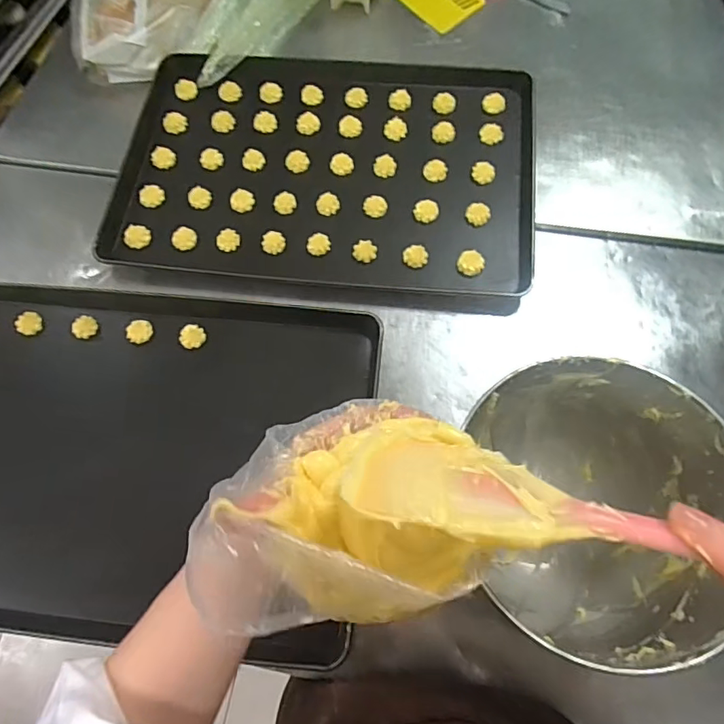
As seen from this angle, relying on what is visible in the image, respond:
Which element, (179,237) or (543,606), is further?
(179,237)

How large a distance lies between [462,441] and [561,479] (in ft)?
1.20

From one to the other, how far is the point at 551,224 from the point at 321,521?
0.61 metres

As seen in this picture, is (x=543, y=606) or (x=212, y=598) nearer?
(x=212, y=598)

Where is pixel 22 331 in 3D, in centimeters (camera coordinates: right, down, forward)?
(-45.4, -4.0, 68.9)

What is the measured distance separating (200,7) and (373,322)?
66.5 centimetres

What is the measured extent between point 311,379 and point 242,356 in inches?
3.76

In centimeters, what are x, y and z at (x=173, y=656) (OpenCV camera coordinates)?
(-11.4, 17.9, 31.2)

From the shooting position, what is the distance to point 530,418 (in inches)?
21.56

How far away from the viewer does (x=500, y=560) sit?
0.55m

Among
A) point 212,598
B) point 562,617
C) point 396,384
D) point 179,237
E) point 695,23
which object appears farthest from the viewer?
point 695,23

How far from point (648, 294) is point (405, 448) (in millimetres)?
567

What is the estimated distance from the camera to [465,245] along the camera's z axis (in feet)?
2.34

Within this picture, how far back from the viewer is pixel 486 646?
534mm

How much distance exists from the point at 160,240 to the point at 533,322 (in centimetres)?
53.2

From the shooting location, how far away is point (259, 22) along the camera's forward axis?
0.86 meters

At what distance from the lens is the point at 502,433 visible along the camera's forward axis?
1.818ft

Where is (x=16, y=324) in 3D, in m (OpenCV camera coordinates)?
(-0.462, -0.049, 0.688)

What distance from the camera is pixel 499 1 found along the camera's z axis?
2.985 feet

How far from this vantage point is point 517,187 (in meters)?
0.74

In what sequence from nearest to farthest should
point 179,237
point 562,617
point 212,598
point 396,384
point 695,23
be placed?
1. point 212,598
2. point 562,617
3. point 396,384
4. point 179,237
5. point 695,23

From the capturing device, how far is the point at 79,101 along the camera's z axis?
91.7 cm

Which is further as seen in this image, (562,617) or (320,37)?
(320,37)
